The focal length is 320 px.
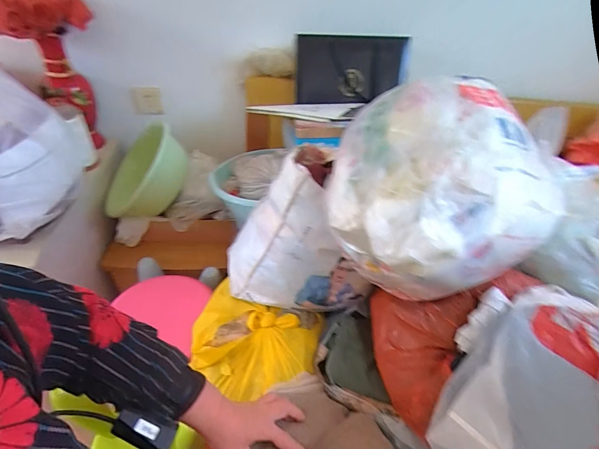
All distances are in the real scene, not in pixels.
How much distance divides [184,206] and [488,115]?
2.886 ft

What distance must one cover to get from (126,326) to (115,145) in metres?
1.044

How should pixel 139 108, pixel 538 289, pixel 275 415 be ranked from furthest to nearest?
1. pixel 139 108
2. pixel 538 289
3. pixel 275 415

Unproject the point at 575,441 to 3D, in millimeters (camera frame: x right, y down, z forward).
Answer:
(314, 247, 369)

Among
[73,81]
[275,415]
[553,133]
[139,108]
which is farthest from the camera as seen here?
[139,108]

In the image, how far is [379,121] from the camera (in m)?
0.462

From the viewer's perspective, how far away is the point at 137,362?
382mm

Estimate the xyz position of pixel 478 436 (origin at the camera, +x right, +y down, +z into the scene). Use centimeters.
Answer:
(22.4, 26.6, 40.5)

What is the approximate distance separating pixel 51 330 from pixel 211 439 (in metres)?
0.232

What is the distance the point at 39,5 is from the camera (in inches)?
35.98

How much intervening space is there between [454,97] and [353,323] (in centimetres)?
44.8

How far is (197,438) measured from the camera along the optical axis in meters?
0.843

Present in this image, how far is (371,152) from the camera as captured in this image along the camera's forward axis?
42.9 centimetres

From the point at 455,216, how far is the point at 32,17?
1.110 metres

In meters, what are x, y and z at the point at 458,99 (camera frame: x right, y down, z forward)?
(0.205, -0.161, 0.417)

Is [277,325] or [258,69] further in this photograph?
[258,69]

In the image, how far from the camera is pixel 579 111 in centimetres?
109.6

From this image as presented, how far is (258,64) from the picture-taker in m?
1.011

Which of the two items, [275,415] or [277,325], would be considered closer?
[275,415]

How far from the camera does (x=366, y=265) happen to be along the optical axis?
47.4 centimetres

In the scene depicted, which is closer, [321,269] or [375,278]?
[375,278]

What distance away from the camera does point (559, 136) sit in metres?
0.617

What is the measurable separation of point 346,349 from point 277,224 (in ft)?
0.884
